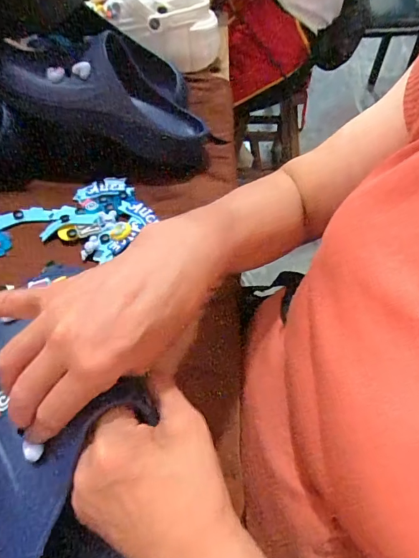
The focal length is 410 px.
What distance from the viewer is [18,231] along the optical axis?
1.495 ft

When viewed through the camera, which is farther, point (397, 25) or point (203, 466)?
point (397, 25)

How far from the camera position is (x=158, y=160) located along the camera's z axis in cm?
49.2

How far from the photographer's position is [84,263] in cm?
43.4

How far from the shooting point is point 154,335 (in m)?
0.224

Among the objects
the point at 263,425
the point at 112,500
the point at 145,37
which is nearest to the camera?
the point at 112,500

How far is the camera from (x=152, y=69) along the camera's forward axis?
49.8 cm

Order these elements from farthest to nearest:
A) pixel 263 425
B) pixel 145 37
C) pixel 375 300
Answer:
pixel 145 37 → pixel 263 425 → pixel 375 300

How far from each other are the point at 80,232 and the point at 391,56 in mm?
2111

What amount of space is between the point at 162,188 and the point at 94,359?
0.329 m

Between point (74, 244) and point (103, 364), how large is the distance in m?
0.270

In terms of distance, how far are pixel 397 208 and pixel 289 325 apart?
0.132m

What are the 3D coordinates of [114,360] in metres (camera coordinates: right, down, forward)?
(-0.047, 0.041, 0.212)

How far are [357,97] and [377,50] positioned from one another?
0.214 m

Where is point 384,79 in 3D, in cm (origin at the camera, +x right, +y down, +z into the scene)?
(88.2, -100.2, 199.1)

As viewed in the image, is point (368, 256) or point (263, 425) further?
point (263, 425)

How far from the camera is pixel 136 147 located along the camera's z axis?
484 mm

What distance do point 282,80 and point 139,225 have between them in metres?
0.645

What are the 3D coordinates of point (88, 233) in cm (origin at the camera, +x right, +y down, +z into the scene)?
(-13.0, -4.9, 44.9)

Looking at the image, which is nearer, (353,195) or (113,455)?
(113,455)

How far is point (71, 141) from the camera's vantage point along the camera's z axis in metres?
0.471

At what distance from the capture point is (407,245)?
0.774 feet

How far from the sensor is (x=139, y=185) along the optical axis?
0.498 meters
